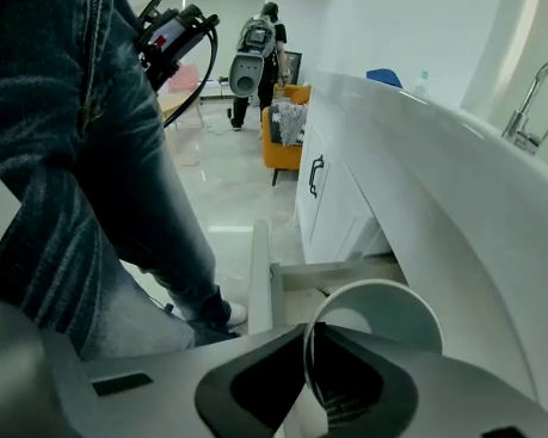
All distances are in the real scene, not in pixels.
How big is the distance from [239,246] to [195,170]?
0.96 m

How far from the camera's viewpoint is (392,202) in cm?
16.8

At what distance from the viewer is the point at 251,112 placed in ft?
9.00

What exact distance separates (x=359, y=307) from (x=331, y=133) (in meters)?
0.40

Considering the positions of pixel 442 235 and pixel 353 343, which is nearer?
pixel 353 343

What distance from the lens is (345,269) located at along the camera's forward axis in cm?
24.0

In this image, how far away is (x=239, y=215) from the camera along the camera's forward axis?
116.8 centimetres

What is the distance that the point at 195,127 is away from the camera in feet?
7.72

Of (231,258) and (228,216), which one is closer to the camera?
(231,258)

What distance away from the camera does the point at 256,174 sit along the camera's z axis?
147.7cm

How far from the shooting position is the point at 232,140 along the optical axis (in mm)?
1977

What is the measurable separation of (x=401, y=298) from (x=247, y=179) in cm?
142.6

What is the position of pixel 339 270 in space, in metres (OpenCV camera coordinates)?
(0.095, 0.076, 0.241)

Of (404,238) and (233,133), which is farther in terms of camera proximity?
(233,133)

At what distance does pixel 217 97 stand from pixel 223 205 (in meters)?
3.60

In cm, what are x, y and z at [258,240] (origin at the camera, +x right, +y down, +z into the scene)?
(-1.7, 2.3, 19.4)

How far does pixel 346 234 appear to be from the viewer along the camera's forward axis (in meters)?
0.30

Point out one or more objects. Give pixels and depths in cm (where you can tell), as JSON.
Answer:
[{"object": "drawer", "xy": [260, 271], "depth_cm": 16.6}, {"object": "cup", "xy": [375, 312], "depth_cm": 10.3}, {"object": "faucet", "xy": [517, 125]}]
